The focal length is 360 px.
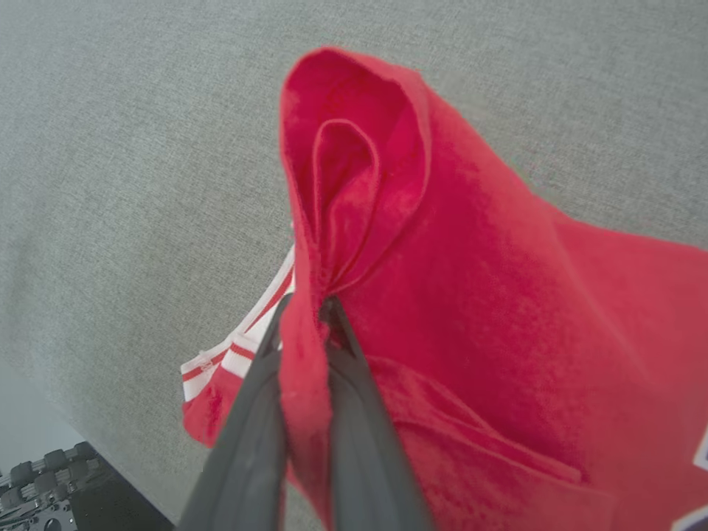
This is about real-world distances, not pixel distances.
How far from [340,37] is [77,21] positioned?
238mm

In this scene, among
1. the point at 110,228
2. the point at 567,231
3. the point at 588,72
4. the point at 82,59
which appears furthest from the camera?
the point at 82,59

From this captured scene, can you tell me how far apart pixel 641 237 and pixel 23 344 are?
1.135 ft

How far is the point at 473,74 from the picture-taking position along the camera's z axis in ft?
0.62

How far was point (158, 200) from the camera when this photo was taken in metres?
0.20

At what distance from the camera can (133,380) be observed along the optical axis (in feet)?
0.60

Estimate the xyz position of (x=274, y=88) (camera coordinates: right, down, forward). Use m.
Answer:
(-0.046, -0.101, 0.210)

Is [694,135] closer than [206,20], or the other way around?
[694,135]

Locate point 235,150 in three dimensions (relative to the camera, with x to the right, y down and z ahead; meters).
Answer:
(-0.066, -0.065, 0.202)

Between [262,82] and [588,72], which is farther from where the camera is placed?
[262,82]

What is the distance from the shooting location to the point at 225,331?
17.8cm

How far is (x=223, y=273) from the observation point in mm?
185

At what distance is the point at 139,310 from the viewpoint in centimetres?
19.2

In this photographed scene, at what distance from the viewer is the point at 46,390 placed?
19.8 cm

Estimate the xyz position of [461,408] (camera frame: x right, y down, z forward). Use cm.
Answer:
(4.2, 5.7, 14.3)

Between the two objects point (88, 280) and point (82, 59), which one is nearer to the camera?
point (88, 280)

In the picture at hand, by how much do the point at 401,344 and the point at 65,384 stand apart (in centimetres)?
20.3

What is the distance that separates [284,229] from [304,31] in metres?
0.12

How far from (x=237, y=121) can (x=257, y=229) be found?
0.07 metres

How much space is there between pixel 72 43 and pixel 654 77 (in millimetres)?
379

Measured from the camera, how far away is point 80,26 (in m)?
0.28

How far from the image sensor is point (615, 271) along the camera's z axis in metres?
0.15

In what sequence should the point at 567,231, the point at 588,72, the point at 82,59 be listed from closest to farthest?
the point at 567,231 → the point at 588,72 → the point at 82,59
